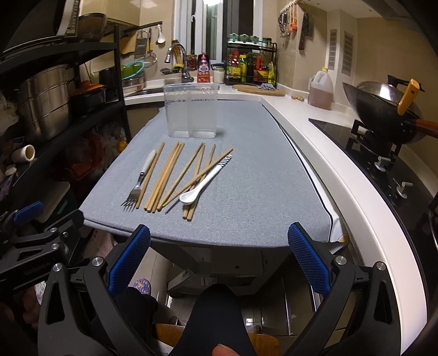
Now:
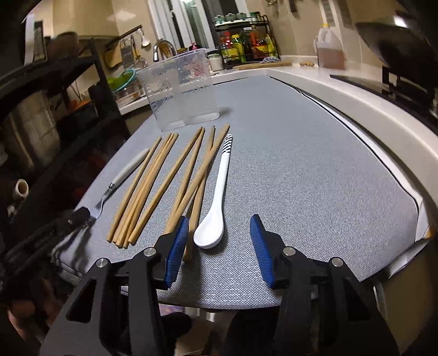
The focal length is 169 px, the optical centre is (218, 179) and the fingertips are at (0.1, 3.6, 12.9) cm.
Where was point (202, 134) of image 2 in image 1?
[203, 149]
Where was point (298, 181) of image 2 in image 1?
[257, 192]
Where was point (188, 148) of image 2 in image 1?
[193, 157]
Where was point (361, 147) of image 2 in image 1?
[306, 181]
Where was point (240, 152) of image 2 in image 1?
[228, 168]
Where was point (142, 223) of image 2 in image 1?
[165, 199]
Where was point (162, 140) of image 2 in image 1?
[171, 145]
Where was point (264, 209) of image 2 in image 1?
[236, 202]
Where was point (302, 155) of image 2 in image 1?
[265, 178]
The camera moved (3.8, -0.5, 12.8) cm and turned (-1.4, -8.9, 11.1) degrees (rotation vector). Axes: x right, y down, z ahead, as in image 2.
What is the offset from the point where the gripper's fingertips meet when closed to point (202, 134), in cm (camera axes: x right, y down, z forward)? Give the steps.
Same point in image 1: (203, 149)
Lens distortion: small
Without the rotation = (203, 149) rotated by (1.4, 8.9, -11.1) degrees = (223, 146)
Disparity in x = 223 - 202 = 21 px
Pixels from centre = 223 - 218 = 5 px
Depth = (focal length * move right - pixels from centre * move ahead) / disparity = (169 * 3.8 - 5 * 12.8) / 21 = (642.2 - 64) / 21 = 578.2 / 21 = 27.5 cm
Right of the camera ~ -2.7 cm
Down from the camera ~ -7.5 cm
Offset = (right, down, depth) - fingertips = (-2.7, -7.5, 27.5) - (0.1, 3.6, 12.9) = (-2.8, -11.1, 14.6) cm
Between the fingers? no
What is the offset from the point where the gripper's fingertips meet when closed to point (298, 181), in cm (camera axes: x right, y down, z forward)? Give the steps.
Same point in image 1: (257, 192)
Lens distortion: too large to triangulate
Depth ~ 15.0 cm
Right of the camera ~ 7.7 cm
Down from the camera ~ 0.2 cm
Offset = (right, down, depth) - fingertips = (7.7, 0.2, 15.0) - (0.1, 3.6, 12.9) = (7.6, -3.4, 2.1) cm
Between the fingers? no
